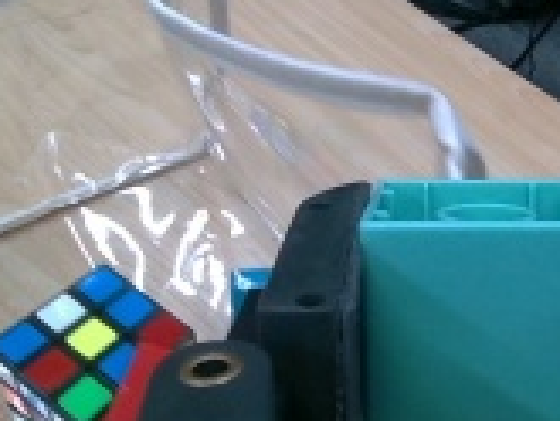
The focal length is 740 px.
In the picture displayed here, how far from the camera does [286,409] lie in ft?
0.24

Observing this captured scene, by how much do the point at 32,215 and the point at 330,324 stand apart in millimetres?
377

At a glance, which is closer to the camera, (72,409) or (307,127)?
(72,409)

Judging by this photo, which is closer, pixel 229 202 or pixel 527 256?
pixel 527 256

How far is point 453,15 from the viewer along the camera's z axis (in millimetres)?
1822

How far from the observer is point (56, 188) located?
44.5cm

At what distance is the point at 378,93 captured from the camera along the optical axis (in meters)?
0.19

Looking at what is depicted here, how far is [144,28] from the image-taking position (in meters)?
0.56

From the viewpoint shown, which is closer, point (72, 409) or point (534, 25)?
point (72, 409)

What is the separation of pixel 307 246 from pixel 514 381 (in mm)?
29

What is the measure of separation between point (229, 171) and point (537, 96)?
0.791ft

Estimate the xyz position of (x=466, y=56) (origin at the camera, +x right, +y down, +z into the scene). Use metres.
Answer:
(0.146, -0.121, 0.560)

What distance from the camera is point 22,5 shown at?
572 mm

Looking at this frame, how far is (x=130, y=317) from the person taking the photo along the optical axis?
31.3cm

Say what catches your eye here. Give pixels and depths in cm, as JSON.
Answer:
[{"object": "teal block", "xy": [500, 324], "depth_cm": 8.2}]

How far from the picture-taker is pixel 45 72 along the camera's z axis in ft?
1.70

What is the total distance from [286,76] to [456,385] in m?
0.13

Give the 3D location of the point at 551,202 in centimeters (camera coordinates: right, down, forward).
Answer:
(4.0, -0.1, 10.3)
